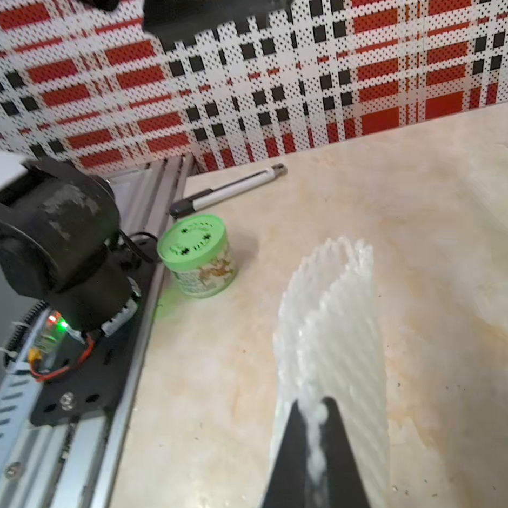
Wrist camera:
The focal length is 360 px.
In the real world, how wide is the small green can? Answer in a sentence. Measured across, the small green can comes to 5.9 centimeters.
